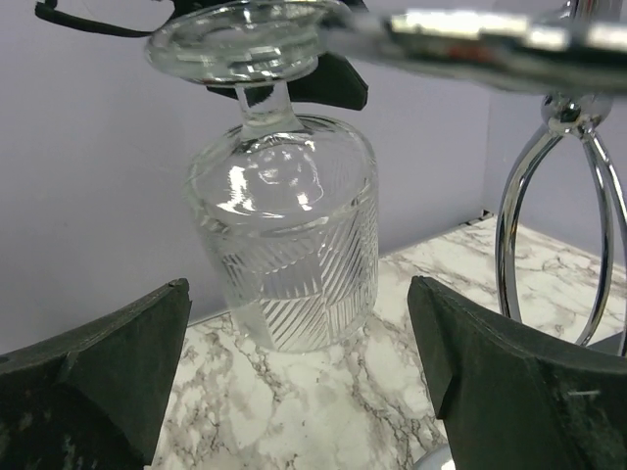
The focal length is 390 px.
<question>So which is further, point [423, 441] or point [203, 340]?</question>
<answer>point [203, 340]</answer>
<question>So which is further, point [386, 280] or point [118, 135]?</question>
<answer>point [386, 280]</answer>
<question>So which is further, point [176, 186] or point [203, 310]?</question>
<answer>point [203, 310]</answer>
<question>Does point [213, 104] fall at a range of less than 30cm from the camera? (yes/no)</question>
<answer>no</answer>
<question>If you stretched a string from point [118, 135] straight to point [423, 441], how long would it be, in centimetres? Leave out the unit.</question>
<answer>47.4</answer>
